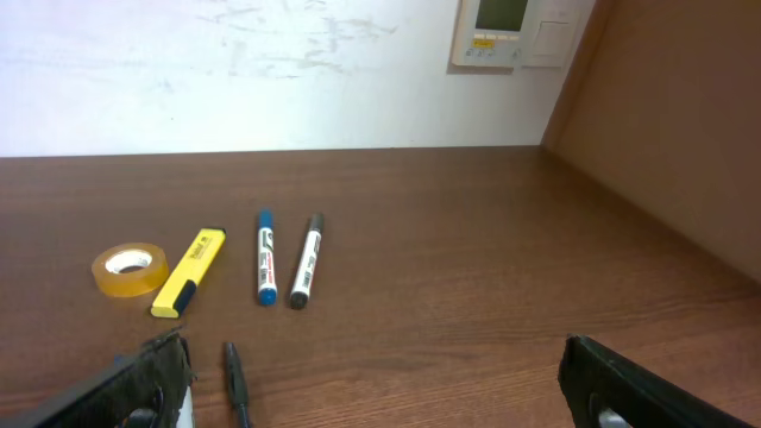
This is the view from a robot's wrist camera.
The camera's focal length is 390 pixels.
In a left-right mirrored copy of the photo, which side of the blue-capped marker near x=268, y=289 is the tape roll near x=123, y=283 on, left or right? right
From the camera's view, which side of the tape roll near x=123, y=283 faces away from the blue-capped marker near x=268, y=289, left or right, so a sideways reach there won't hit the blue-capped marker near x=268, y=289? left
